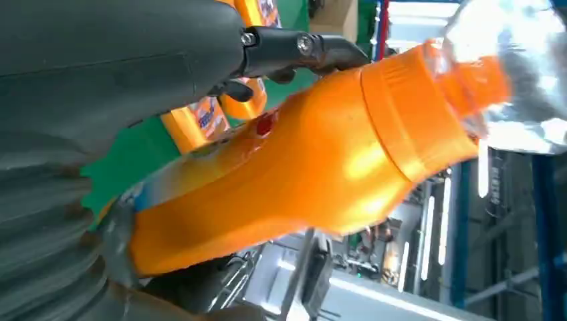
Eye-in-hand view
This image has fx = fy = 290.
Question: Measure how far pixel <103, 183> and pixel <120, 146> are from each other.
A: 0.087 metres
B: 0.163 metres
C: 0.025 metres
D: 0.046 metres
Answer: D

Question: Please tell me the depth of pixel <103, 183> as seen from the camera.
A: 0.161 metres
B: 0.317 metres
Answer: B

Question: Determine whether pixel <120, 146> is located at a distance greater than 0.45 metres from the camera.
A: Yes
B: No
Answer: B

